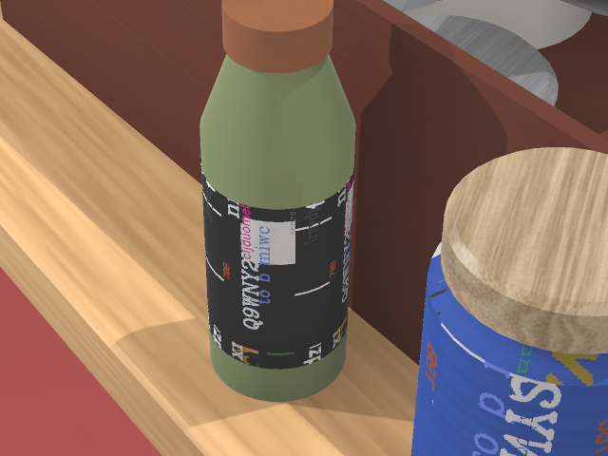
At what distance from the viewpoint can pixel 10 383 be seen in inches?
62.90

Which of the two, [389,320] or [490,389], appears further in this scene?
[389,320]

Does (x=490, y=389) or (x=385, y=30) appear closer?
(x=490, y=389)

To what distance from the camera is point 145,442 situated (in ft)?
5.03

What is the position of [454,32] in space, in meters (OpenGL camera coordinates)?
(0.058, 0.075, -0.543)

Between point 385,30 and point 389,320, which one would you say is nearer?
point 385,30

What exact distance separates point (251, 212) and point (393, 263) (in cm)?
6.7

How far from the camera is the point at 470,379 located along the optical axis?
12.08 inches

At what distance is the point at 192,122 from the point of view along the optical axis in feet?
1.69

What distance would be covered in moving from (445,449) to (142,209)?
0.724 ft

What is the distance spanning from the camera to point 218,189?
40.1 cm

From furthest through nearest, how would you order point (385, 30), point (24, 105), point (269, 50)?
1. point (24, 105)
2. point (385, 30)
3. point (269, 50)

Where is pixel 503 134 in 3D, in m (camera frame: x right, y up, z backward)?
(0.053, 0.025, -0.377)

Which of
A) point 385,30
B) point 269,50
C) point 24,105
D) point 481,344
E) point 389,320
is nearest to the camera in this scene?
point 481,344

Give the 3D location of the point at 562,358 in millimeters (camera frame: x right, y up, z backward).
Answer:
(54, -27, -295)

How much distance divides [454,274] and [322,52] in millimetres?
99

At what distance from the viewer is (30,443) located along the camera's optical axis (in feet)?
5.02

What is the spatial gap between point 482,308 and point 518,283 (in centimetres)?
1.1

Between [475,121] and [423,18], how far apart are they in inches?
6.87

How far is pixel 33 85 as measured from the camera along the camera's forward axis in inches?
22.80

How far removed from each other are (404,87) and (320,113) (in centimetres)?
3.1

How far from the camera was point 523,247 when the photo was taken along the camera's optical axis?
298 millimetres

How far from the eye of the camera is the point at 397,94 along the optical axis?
16.05 inches
